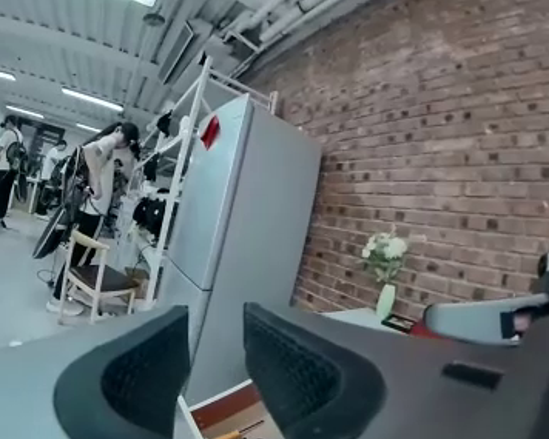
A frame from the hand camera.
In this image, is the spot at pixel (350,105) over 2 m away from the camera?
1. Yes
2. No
2
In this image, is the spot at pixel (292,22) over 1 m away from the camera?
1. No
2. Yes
2
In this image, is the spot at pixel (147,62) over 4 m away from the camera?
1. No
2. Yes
1
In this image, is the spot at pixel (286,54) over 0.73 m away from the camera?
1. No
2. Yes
2
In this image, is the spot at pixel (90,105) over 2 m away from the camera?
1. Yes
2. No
1
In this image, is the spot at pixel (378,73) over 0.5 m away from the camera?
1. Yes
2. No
1
